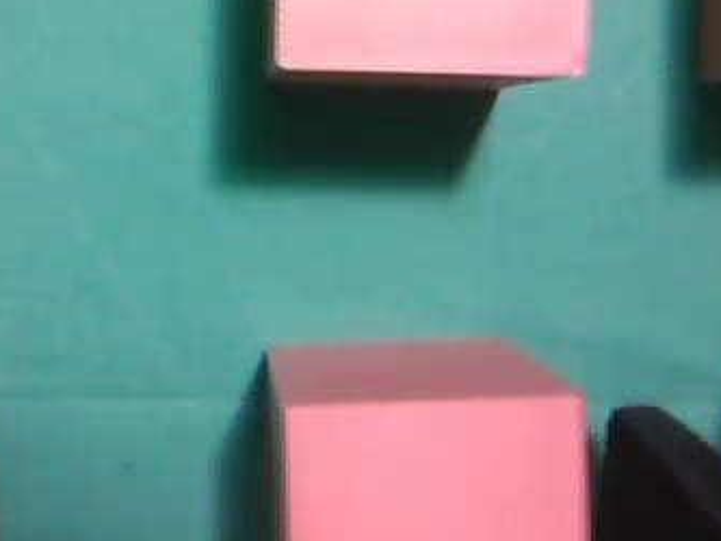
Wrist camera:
[request] the depth at point (568, 87)?
1) 0.133 m
2) 0.024 m
3) 0.075 m
4) 0.043 m
[reply] 1)
[request] If you measured straight from point (520, 72) to point (568, 87) with a ruler, what would you get?
1) 0.061 m
2) 0.116 m
3) 0.032 m
[reply] 3)
[request] camera to point (520, 72) distance pls
1) 0.048 m
2) 0.070 m
3) 0.033 m
4) 0.103 m
[reply] 4)
